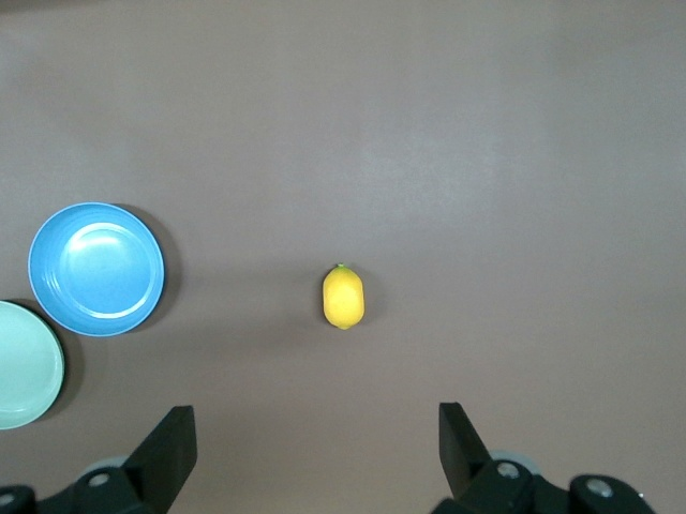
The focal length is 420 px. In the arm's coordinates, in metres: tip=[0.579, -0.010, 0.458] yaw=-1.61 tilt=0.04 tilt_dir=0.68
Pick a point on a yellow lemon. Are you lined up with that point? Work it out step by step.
Yellow lemon: pixel (344, 297)
Spot straight below the gripper: (342, 276)
Gap right in the picture ~ 0.003 m
Gap up in the picture ~ -0.026 m
Picture right, in the arm's axes = (cos(yaw), sin(yaw)) = (cos(-1.61), sin(-1.61)) = (-0.039, -0.999)
Picture up, in the arm's axes = (-sin(yaw), cos(yaw)) = (0.999, -0.039)
Move = gap right * picture right + gap up * picture up = 0.003 * (-0.039, -0.999) + (-0.026) * (0.999, -0.039) = (-0.026, -0.002) m
Target = tip + move = (0.579, -0.010) + (-0.026, -0.002) = (0.553, -0.012) m
Length of the move = sqrt((-0.026)**2 + (-0.002)**2) = 0.026 m
Lined up (within 0.02 m)? 0.026 >= 0.02, so no
